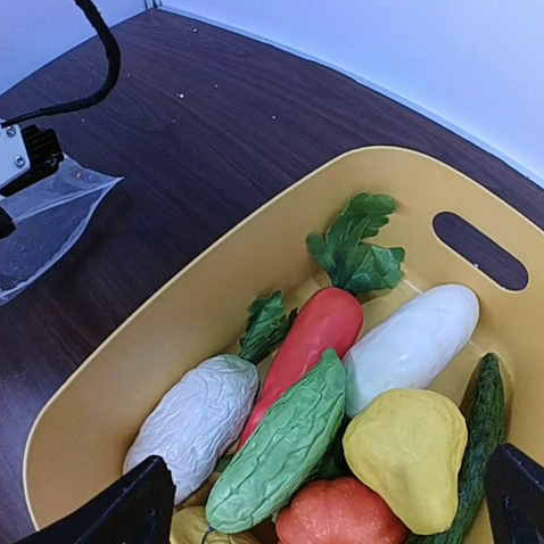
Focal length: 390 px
Is it wrong to say that the white radish @ x=404, y=351 sits right of the green bumpy gourd @ x=290, y=441 from the camera's point of view?
Answer: no
If I add a logo on one half, which half keeps it off the dark cucumber @ x=485, y=423, left or right?
Answer: left
If the image is read out row by row starting from the top, is the green bumpy gourd @ x=290, y=441 reached after the white radish @ x=404, y=351?
Answer: yes
Which side of the green bumpy gourd @ x=290, y=441 needs a block so the dark cucumber @ x=485, y=423 can't slide sideways into it, left or right, from the camera's view?
Answer: right
